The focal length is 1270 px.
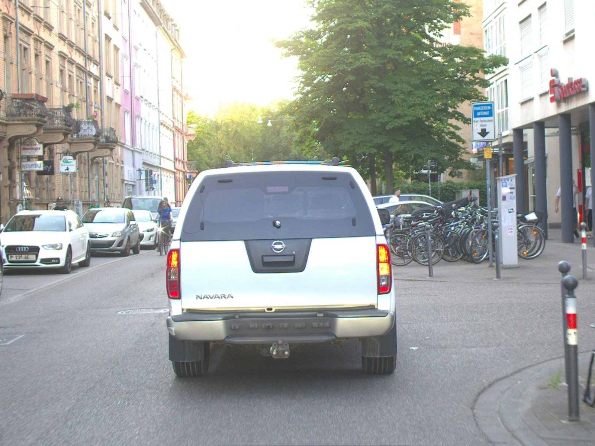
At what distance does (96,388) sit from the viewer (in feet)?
33.9

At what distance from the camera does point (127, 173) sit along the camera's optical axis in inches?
2830

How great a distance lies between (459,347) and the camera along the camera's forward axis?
1261 centimetres

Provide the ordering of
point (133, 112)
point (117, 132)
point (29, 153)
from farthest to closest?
point (133, 112), point (117, 132), point (29, 153)

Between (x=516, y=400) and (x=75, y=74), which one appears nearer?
(x=516, y=400)

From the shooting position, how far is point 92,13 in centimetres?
6224

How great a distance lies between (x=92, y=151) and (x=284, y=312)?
5143cm

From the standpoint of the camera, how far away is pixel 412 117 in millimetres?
45576

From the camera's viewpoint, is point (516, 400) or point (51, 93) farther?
point (51, 93)

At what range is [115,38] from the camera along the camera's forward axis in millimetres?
68615

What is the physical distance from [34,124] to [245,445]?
3789 centimetres

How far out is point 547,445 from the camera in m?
7.78

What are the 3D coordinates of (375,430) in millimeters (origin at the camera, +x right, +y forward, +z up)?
(508, 8333, -1351)

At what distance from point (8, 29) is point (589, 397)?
3697cm

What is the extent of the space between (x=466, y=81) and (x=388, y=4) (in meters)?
3.73

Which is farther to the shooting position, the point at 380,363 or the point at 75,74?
the point at 75,74

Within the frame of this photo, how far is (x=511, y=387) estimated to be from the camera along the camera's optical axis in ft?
33.6

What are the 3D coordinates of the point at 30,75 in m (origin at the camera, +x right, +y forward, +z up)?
(-9.71, 46.57, 5.34)

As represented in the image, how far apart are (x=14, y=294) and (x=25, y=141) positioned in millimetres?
24219

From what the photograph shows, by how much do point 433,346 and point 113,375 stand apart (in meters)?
3.35

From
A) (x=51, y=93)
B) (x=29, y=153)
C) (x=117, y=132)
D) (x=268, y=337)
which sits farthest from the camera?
(x=117, y=132)

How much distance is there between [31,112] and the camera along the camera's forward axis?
152 feet

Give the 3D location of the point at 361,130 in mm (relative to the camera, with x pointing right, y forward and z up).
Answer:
(2200, 43705, 3157)
